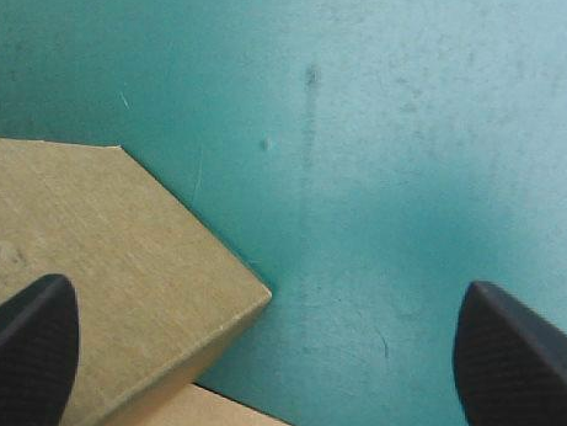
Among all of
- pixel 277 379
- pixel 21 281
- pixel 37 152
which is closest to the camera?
pixel 21 281

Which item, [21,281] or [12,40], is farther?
[12,40]

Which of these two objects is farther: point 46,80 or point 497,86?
point 46,80

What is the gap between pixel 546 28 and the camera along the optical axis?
24.5 cm

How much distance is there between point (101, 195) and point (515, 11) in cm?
18.3

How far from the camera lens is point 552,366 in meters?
0.091

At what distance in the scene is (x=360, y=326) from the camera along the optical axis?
272 millimetres

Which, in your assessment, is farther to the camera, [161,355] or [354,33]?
[354,33]

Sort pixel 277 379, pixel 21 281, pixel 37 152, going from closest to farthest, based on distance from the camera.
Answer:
pixel 21 281, pixel 37 152, pixel 277 379

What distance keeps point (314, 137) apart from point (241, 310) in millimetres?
84

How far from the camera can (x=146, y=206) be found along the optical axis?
259 millimetres

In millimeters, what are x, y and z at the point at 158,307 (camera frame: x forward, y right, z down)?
(198, -41, 30)

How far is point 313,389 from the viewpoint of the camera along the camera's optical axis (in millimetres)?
279

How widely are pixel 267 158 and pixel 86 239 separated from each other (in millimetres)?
101

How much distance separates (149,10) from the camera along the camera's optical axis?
0.947 ft

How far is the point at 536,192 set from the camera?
0.250m

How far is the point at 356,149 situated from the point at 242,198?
57mm

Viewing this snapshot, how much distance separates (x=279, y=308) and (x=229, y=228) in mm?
43

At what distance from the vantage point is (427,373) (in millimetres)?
266

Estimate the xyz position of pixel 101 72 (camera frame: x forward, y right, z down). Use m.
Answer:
(0.297, -0.091, -0.070)

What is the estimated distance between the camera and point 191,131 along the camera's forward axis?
28.7 centimetres

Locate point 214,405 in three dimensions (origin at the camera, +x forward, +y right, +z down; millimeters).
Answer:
(291, -32, 89)

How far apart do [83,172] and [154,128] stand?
5.7 cm
